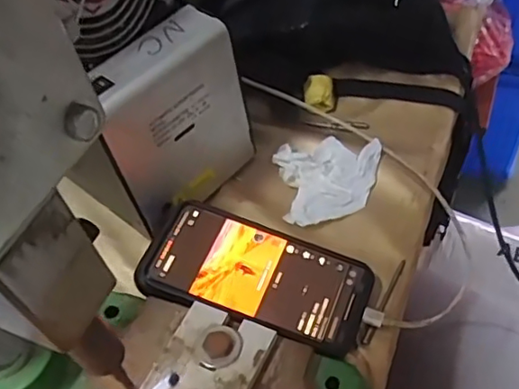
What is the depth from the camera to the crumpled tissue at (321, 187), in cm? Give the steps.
Edge pixels: (272, 158), (381, 158)
Real size across the line of sight ≈ 9.5 cm
Size in the image = 381 − 272 = 109 px
Focal length ≈ 580 px
Distance from the camera = focal length × real size ÷ size in the image = 580 × 9.5 ÷ 109 = 50.6 cm
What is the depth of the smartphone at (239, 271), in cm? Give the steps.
Edge pixels: (151, 243), (363, 314)
Real size across the line of sight ≈ 16.9 cm
Size in the image = √((363 − 151)² + (314 − 243)²) = 224 px
Distance from the camera = focal length × real size ÷ size in the image = 580 × 16.9 ÷ 224 = 43.8 cm
